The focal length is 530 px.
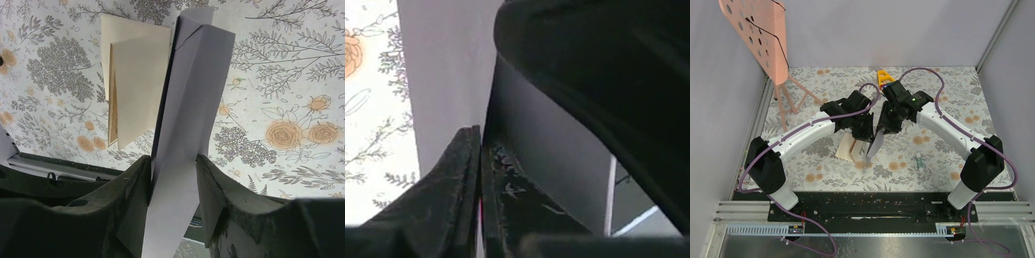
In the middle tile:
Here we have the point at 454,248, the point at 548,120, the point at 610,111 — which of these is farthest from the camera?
the point at 548,120

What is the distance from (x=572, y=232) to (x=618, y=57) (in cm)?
2.9

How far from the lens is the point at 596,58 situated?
0.09 metres

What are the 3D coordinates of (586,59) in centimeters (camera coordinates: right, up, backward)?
(1.2, 1.2, -9.3)

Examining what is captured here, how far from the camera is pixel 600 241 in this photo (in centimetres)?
3.4

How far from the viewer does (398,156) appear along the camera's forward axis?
32.7 centimetres

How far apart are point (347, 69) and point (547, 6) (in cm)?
20.9

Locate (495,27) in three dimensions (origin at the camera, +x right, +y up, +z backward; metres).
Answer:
(-0.005, 0.020, -0.105)

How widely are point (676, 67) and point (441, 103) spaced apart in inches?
3.39

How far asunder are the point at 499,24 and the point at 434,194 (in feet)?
0.12

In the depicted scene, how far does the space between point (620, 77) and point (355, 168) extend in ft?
0.83

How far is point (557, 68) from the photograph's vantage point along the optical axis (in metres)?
0.10

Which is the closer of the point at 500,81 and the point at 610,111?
the point at 610,111

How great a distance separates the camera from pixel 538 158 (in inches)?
4.97

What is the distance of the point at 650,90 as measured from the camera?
87 mm

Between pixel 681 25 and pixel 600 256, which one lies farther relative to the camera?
pixel 681 25

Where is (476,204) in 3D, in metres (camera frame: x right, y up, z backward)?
(-0.008, -0.014, -0.099)

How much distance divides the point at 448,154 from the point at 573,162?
0.03 metres

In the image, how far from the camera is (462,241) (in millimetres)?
77

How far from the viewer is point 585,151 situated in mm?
114

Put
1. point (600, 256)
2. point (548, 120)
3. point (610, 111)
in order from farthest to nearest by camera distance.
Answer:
1. point (548, 120)
2. point (610, 111)
3. point (600, 256)

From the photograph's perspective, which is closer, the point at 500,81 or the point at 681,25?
the point at 681,25

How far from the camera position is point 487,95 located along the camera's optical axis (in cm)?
13.4
